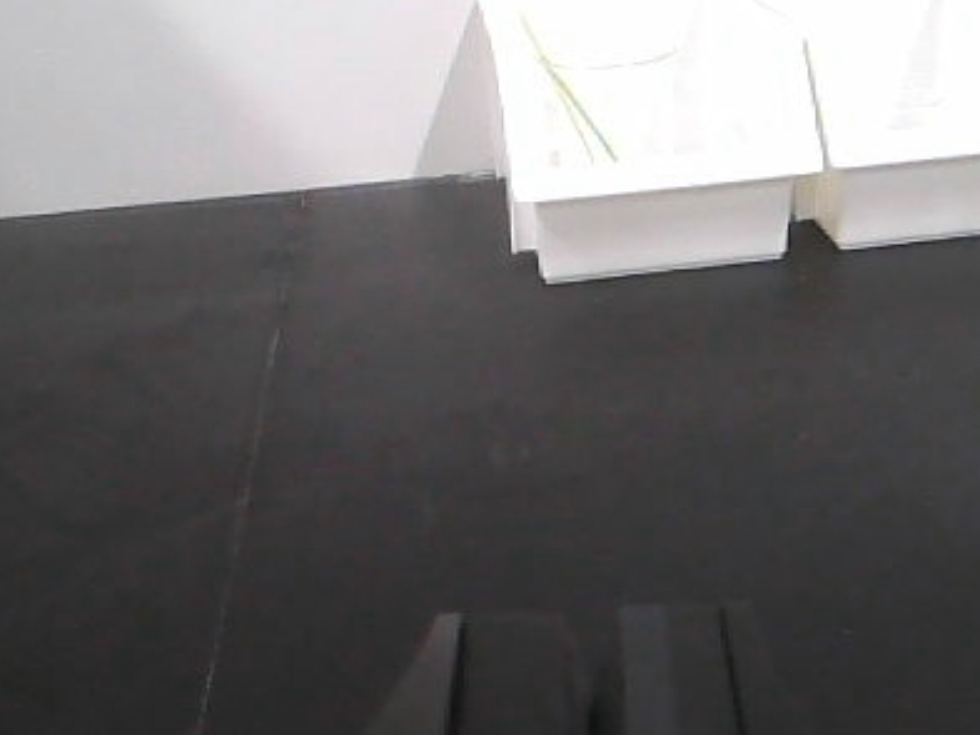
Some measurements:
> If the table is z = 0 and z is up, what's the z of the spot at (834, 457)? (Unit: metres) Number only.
0.000
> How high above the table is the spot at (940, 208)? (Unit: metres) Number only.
0.020
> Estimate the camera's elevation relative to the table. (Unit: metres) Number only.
0.247
